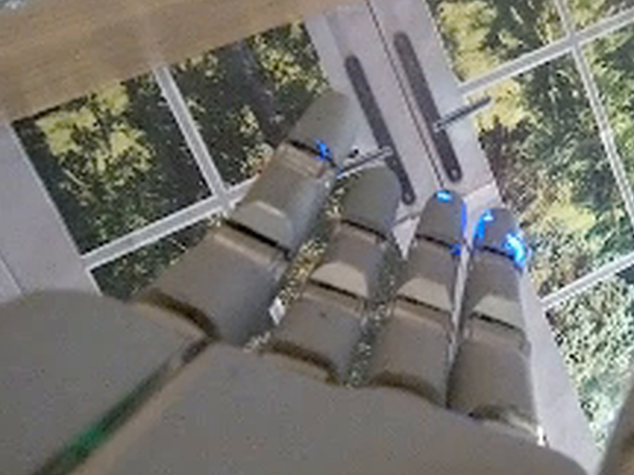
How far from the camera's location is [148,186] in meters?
0.58

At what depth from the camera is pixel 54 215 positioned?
59.0 cm

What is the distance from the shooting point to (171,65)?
1.870ft

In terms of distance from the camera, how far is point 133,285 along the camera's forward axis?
1.953 ft

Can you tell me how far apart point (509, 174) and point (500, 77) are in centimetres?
8.0

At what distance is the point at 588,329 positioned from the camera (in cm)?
58.2

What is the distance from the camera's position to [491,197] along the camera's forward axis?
571 millimetres

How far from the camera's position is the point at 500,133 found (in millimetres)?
565

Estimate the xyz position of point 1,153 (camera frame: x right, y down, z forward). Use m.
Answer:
(-0.225, -0.059, 0.586)

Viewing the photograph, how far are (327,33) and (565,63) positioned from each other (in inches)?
8.20

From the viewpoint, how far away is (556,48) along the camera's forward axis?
554 millimetres

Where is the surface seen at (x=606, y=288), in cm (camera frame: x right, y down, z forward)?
(27.2, 4.6, 57.6)

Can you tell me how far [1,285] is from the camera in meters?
0.60

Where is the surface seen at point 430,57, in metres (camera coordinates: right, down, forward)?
(0.099, -0.144, 0.560)
